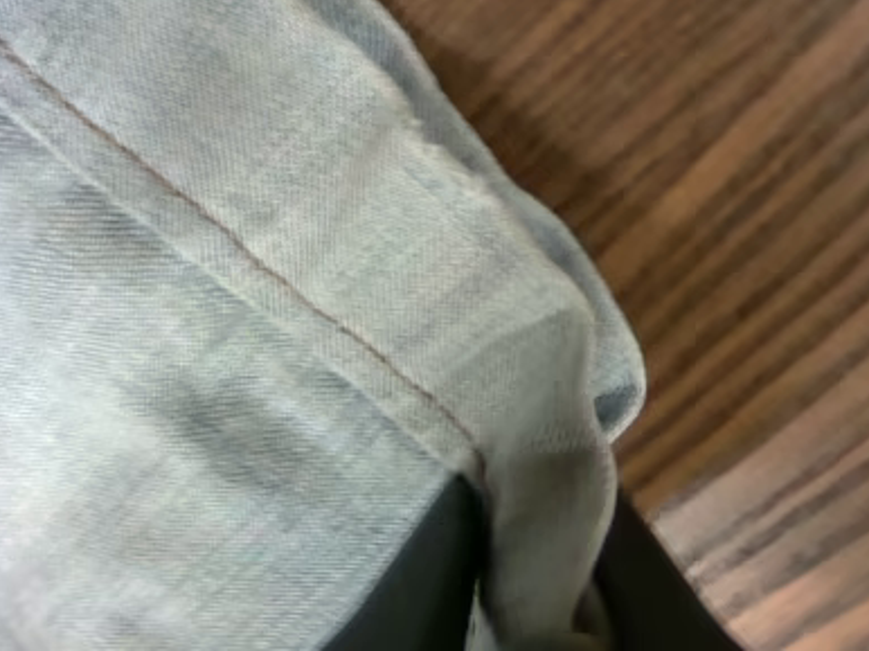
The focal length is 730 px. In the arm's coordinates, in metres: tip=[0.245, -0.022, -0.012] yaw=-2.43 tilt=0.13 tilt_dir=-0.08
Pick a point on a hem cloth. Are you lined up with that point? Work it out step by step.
Hem cloth: at (534, 562)
Spot straight below the gripper: (543, 511)
Gap right in the picture ≈ 0.002 m
Gap up in the picture ≈ 0.008 m (measured parallel to the ground, though from here the point appears below the landing spot)
Picture right, in the arm's axes = (cos(yaw), sin(yaw)) = (cos(-2.43), sin(-2.43)) = (-0.757, -0.653)
Picture up, in the arm's axes = (-sin(yaw), cos(yaw)) = (0.653, -0.757)
Move = gap right × picture right + gap up × picture up = 0.002 × (-0.757, -0.653) + 0.008 × (0.653, -0.757) = (0.004, -0.007) m
Goal = tip + move = (0.245, -0.022) + (0.004, -0.007) = (0.249, -0.029) m
Length of the move = √(0.004² + (-0.007)²) = 0.008 m
Lined up (within 0.02 m)? 0.008 < 0.02, so yes
